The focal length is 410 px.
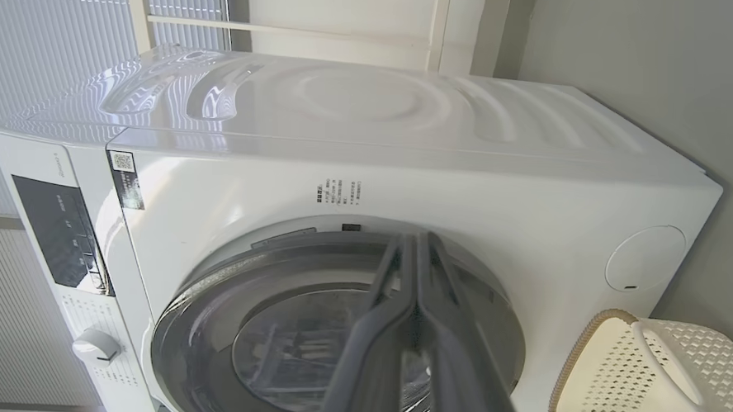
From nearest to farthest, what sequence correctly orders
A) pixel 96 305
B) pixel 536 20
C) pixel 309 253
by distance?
1. pixel 309 253
2. pixel 96 305
3. pixel 536 20

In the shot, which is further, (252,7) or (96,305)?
(252,7)

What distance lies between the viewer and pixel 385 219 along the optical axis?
1.311ft

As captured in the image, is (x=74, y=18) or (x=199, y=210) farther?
(x=74, y=18)

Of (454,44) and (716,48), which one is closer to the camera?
(716,48)

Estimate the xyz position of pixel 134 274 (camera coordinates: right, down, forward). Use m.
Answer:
(-0.237, 0.069, 0.436)

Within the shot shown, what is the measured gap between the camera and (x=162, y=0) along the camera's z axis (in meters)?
1.06

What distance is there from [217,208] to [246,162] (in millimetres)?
56

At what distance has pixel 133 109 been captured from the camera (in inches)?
16.87

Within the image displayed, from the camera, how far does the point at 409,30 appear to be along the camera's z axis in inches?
42.90

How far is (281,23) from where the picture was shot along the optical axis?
108.5 cm

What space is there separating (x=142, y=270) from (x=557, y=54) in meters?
0.87

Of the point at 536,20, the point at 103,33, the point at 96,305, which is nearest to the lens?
the point at 96,305

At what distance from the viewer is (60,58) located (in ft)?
3.93

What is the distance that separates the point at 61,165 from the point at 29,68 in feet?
3.79

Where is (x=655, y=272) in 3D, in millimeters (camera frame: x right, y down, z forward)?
(343, 81, 456)

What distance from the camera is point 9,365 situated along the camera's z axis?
186.4 centimetres

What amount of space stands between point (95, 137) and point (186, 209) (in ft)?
0.33

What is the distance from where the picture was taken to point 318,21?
1.08 m

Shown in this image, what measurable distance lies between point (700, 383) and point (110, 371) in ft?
2.04

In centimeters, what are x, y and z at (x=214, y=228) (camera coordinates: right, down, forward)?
(-14.7, 2.1, 40.7)

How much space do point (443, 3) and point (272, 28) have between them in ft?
1.51

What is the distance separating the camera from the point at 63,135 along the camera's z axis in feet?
1.23
